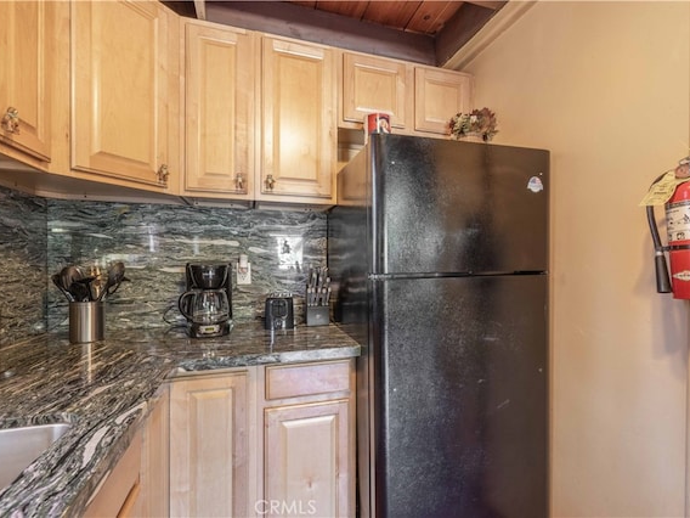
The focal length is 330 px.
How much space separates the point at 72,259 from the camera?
5.27 ft

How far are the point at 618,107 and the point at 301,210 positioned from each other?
142 cm

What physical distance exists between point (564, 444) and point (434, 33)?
86.4 inches

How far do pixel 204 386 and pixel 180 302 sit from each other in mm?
435

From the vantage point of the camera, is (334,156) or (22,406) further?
(334,156)

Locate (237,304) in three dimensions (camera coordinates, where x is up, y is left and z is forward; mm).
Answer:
(-240, 562, 1776)

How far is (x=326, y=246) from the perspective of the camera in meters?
1.90

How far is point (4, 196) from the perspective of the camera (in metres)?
1.31

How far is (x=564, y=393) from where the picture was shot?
132cm

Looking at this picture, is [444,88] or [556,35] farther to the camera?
[444,88]

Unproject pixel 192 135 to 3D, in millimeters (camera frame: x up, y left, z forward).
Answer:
(529, 651, 1455)

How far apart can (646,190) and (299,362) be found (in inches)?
51.7

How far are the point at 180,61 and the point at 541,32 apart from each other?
1.54 meters

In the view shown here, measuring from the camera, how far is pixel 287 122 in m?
1.55

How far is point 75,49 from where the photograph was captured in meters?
1.16

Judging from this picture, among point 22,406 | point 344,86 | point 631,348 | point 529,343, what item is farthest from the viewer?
point 344,86

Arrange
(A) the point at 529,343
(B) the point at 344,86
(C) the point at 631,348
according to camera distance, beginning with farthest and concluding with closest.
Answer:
(B) the point at 344,86 > (A) the point at 529,343 > (C) the point at 631,348

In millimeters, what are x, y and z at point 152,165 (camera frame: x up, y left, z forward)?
(370, 764, 1359)

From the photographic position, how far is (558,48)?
1.31m

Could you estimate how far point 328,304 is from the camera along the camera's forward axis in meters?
1.72

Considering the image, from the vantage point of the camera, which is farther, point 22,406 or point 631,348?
point 631,348

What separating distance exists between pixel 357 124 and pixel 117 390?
1.42 metres

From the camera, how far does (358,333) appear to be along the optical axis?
133 centimetres
